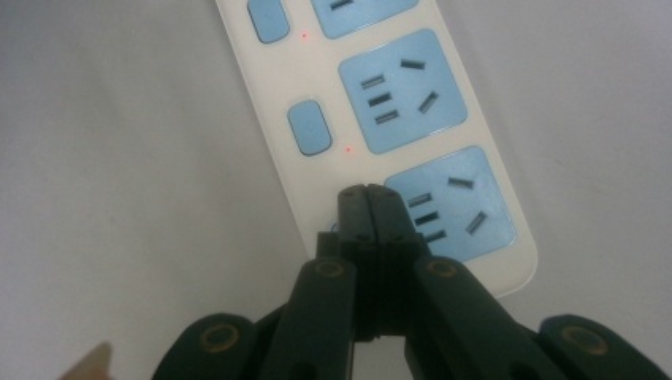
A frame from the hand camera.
- i need the depth for the point at (75,46)
Measure in mm.
= 154
- depth from camera for the white power strip located at (309,75)
Measure in mm.
= 116
- So how far away from us is the point at (289,49) in this picture? Measure in mm.
= 117
- how far the point at (607,257) from the white power strip located at (309,75)
Measure in mm.
= 133
- Out of the point at (607,257) and the point at (392,203), which is closer in?
= point at (392,203)
- So how far away from us is the point at (482,124) in this picture? Measure in mm.
= 111
